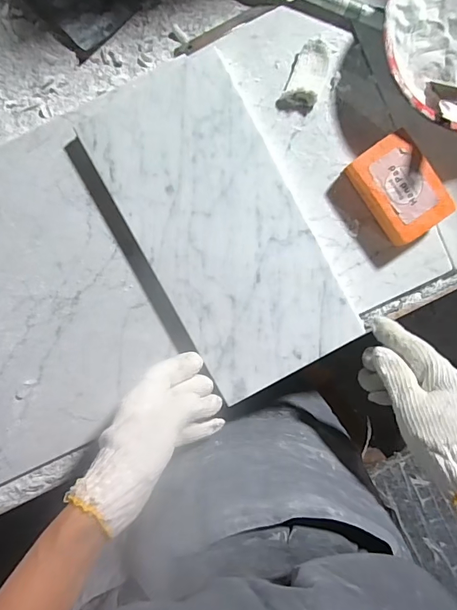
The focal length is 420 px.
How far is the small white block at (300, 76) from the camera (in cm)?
39.9
